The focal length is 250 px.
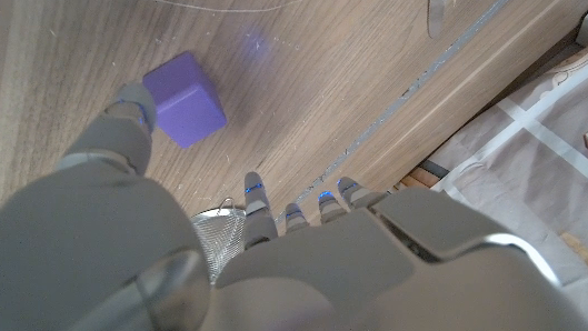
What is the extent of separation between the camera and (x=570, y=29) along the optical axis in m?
0.401

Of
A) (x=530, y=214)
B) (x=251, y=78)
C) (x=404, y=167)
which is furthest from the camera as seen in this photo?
(x=404, y=167)

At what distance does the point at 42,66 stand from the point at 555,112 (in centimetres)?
62.7

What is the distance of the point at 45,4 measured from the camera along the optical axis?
0.137 meters

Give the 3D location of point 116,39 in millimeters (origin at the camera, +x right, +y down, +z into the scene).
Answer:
(-117, -76, 162)

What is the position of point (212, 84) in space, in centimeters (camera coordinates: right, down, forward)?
(-6.9, -6.2, 21.0)

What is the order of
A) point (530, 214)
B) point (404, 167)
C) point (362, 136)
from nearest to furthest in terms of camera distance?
point (362, 136) < point (530, 214) < point (404, 167)

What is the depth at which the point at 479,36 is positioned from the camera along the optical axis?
31.7cm

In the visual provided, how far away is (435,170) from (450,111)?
0.430 feet

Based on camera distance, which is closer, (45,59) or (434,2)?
(45,59)

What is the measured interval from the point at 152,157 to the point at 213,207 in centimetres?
12.5

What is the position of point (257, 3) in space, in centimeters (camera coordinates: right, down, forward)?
(-2.7, -10.8, 18.2)

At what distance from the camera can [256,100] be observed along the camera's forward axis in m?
0.245

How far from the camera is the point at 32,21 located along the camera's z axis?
140mm

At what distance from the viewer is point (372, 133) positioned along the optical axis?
38.1 centimetres

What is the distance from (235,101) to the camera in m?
0.235

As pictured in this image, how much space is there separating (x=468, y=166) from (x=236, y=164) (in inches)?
17.37

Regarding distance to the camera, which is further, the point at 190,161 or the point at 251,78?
the point at 190,161

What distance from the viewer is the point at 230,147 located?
0.908 feet

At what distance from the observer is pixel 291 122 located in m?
0.288

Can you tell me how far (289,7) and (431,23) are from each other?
16.7 cm

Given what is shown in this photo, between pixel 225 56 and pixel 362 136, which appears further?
pixel 362 136

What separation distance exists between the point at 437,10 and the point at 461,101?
222 millimetres
